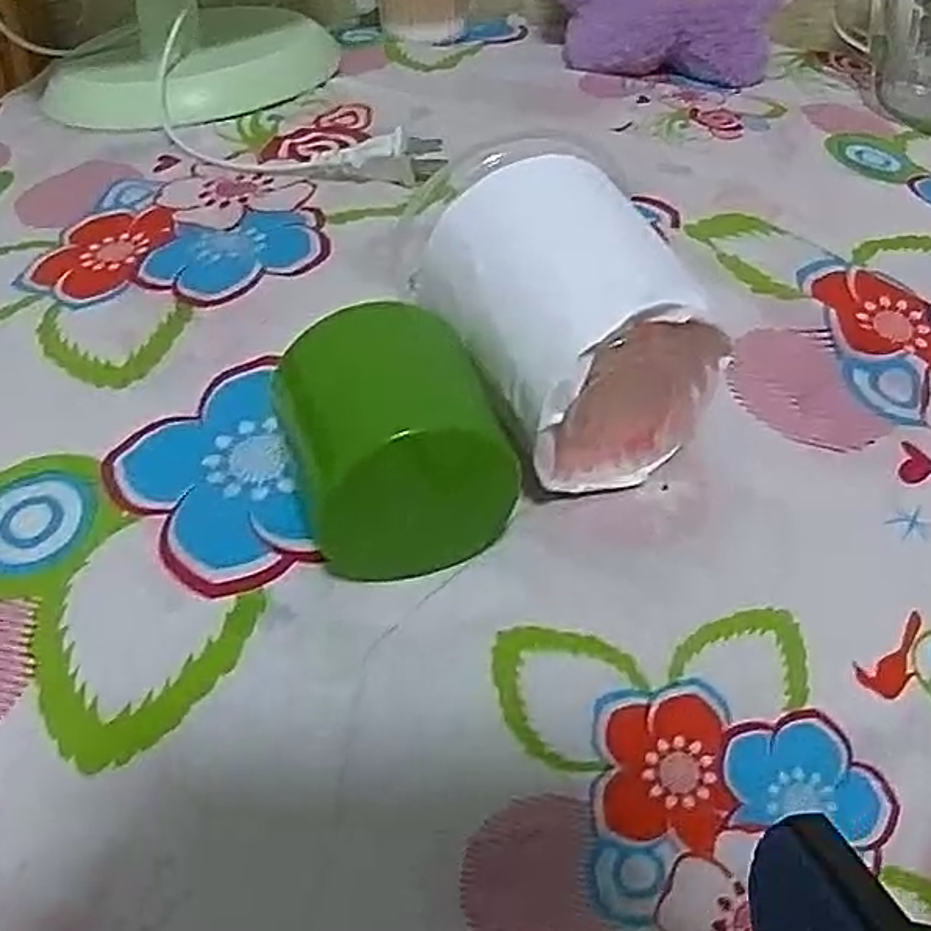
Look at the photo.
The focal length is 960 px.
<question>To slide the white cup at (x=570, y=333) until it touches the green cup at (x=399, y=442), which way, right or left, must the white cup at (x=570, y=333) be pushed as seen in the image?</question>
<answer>left</answer>
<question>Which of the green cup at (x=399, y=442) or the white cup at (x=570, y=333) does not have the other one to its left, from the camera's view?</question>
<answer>the green cup</answer>
